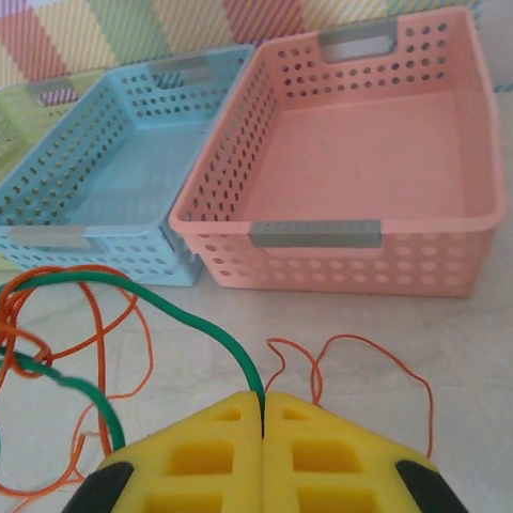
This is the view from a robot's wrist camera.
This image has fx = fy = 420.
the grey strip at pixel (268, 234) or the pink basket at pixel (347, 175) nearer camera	The grey strip.
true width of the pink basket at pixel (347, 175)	21.2 centimetres.
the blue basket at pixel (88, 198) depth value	49.6 centimetres.
